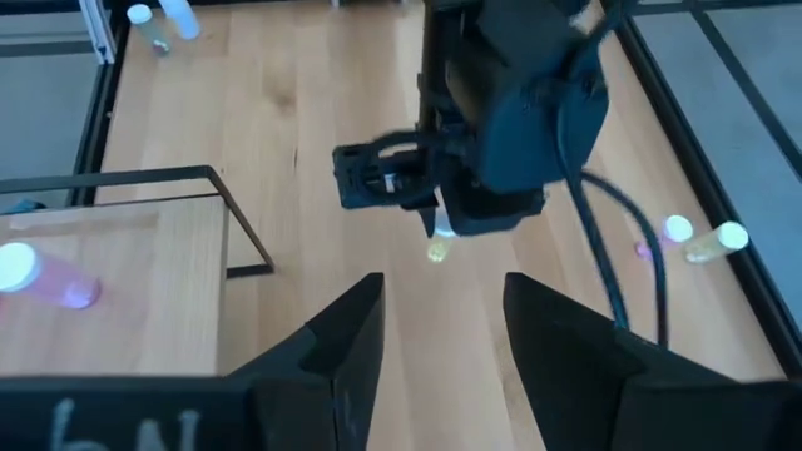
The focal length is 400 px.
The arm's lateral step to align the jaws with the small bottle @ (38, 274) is 21 cm left.
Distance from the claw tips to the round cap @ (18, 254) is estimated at 25 cm.
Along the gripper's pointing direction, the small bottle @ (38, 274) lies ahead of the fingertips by 10 cm.
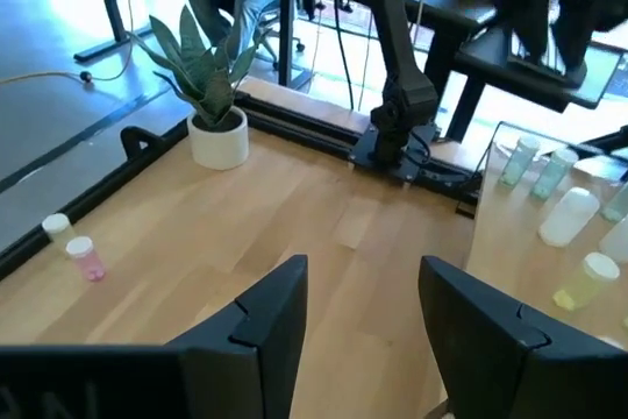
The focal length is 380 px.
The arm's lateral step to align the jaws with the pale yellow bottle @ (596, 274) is 21 cm right.
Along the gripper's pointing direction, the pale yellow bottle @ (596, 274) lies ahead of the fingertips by 18 cm.
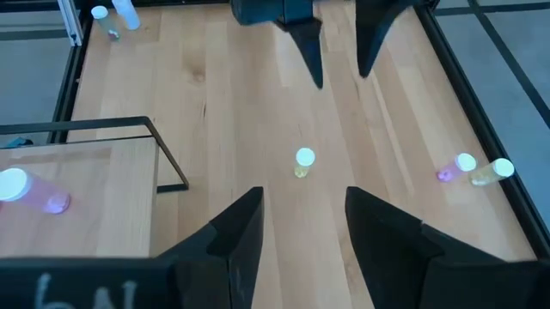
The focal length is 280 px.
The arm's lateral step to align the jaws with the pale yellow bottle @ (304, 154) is 3 cm right.
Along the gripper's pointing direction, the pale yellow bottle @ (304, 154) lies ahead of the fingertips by 28 cm.
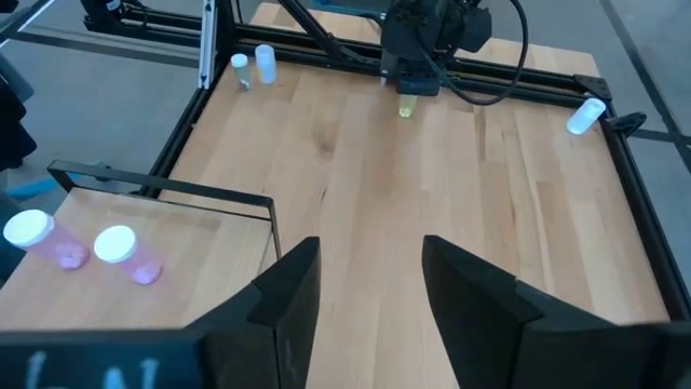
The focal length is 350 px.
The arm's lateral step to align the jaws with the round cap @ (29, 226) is 24 cm left.
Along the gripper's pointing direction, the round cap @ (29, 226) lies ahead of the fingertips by 13 cm.
